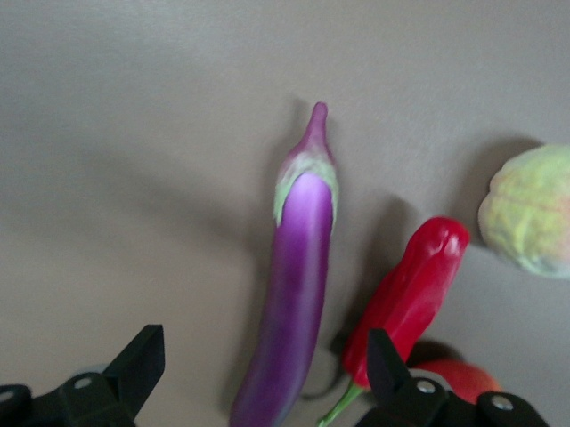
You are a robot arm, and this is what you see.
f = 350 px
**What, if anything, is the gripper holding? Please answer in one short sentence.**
The gripper is not holding anything.

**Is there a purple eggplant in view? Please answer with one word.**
Yes

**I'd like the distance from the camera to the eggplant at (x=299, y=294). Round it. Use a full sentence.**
The image puts the eggplant at (x=299, y=294) at a depth of 8 inches.

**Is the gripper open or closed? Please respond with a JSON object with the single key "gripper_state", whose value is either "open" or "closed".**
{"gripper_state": "open"}

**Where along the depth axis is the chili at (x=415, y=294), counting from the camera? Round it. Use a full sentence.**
The estimated depth of the chili at (x=415, y=294) from the camera is 8 inches.

